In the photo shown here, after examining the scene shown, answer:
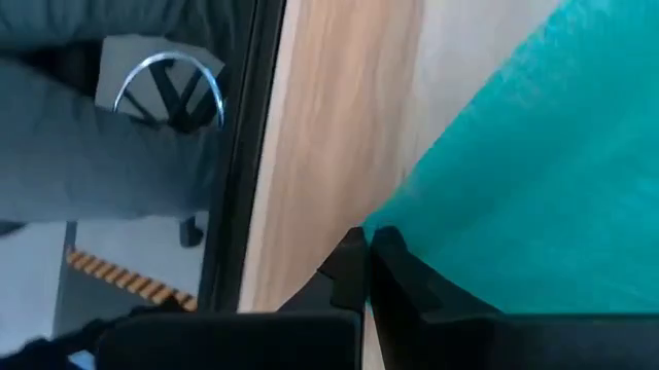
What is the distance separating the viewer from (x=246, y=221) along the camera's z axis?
130mm

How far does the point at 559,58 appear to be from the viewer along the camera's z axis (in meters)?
0.09

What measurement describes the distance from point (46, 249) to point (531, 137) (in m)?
1.75

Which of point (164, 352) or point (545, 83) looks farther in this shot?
point (545, 83)

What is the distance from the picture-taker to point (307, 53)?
12.1cm

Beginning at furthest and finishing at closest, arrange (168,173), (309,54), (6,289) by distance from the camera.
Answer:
(6,289), (168,173), (309,54)

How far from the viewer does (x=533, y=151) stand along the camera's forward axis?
0.09 metres

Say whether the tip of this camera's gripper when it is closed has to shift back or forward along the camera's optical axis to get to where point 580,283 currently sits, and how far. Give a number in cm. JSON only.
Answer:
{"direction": "back", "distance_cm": 1.9}

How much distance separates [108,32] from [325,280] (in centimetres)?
56.3

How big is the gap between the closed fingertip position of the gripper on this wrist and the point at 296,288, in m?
0.03

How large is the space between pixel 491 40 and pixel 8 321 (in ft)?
6.61

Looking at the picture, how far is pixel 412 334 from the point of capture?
6.2cm

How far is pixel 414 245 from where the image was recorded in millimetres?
105

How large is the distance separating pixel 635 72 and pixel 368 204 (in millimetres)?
79

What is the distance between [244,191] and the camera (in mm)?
130

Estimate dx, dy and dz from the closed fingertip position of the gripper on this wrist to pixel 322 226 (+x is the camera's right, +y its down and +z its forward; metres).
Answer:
(-0.015, -0.004, 0.009)

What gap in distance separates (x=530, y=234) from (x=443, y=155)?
0.108 feet

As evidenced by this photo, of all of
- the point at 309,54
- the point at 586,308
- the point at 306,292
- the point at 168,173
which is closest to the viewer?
the point at 306,292

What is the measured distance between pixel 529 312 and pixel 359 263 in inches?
2.16

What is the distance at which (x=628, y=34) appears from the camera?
0.274ft

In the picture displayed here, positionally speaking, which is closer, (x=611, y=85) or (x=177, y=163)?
(x=611, y=85)

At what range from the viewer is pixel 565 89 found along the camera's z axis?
89 millimetres

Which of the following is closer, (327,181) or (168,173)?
(327,181)

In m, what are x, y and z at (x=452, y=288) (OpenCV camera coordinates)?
(0.024, 0.021, 0.067)

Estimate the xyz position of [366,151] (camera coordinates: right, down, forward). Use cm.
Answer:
(1.0, -1.1, 11.2)

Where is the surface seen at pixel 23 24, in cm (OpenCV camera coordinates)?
(-39.8, -20.6, 42.3)

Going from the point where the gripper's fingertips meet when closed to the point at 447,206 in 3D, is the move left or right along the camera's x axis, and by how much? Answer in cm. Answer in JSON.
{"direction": "right", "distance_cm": 2.3}
